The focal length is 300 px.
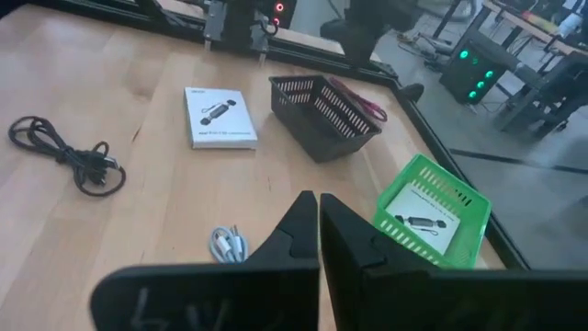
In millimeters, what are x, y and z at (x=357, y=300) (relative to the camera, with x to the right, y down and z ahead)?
(15, 31, 67)

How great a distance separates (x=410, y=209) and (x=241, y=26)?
17.35 inches

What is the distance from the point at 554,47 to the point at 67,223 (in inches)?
156.55

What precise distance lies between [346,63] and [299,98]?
0.795ft

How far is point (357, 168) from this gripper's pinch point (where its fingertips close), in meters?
0.355

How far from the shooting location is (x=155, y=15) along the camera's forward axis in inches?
21.04

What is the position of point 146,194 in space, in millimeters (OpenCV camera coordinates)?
(-152, 30, 310)

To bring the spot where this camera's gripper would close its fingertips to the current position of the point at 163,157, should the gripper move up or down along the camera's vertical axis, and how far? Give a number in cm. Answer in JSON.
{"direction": "up", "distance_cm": 2.7}

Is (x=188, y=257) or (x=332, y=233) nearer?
(x=332, y=233)

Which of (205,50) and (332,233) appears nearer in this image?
(332,233)

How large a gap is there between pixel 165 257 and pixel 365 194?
265 mm

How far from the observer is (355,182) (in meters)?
0.429

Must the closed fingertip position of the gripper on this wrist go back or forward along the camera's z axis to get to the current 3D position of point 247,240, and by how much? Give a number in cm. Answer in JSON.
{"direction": "forward", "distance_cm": 20.2}

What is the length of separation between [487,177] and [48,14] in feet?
8.824

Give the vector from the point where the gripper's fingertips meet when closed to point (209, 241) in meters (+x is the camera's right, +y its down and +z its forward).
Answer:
(-0.093, 0.057, 0.187)

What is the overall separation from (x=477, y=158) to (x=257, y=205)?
2701 mm

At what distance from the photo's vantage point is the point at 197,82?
1.580ft

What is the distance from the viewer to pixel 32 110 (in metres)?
0.340

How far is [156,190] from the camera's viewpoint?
1.040 ft

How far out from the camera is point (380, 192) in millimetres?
431

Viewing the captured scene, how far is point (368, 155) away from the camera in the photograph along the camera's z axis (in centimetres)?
48.6

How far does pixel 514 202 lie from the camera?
7.203ft

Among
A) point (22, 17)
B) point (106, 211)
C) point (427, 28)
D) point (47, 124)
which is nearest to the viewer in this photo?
point (106, 211)

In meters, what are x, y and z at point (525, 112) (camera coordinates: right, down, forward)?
(2.411, -0.543, 3.058)

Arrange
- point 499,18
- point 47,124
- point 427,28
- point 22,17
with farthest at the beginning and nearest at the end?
point 427,28
point 499,18
point 22,17
point 47,124

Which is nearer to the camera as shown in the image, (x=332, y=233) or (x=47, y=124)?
(x=332, y=233)

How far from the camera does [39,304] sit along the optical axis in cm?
21.7
